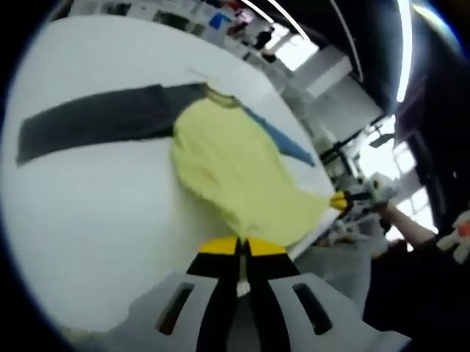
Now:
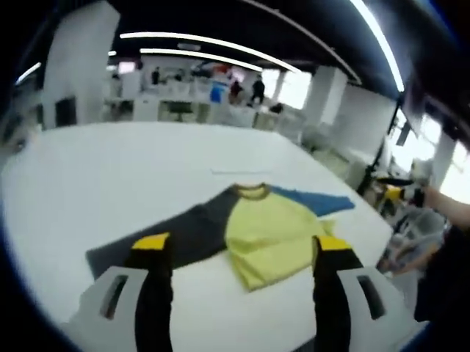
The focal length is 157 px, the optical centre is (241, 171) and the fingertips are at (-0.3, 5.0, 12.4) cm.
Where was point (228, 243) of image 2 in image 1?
[177, 131]
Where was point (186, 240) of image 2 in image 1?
[130, 112]
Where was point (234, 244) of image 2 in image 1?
[184, 134]
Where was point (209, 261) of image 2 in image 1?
[148, 143]
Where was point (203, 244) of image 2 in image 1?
[148, 122]
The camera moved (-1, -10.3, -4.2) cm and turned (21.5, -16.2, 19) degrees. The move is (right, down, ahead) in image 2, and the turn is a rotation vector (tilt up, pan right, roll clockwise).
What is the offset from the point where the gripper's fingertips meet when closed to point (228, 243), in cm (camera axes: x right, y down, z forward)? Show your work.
Same point in image 1: (177, 131)
Lens distortion: too large to triangulate
Depth: about 30.5 cm
Right of the camera: about -2.7 cm
Down from the camera: about 15.3 cm
From the fingertips = (right, down, depth) - fingertips = (-2.7, 15.3, 30.5) - (-0.3, 5.0, 12.4) = (-2.4, 10.3, 18.1) cm
Between the fingers? no
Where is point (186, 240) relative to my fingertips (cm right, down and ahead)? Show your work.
Same point in image 1: (130, 112)
Lens distortion: too large to triangulate
Depth: about 29.6 cm
Right of the camera: about -11.8 cm
Down from the camera: about 14.9 cm
From the fingertips = (right, down, depth) - fingertips = (-11.8, 14.9, 29.6) - (-0.3, 5.0, 12.4) = (-11.5, 9.9, 17.2) cm
Between the fingers? no
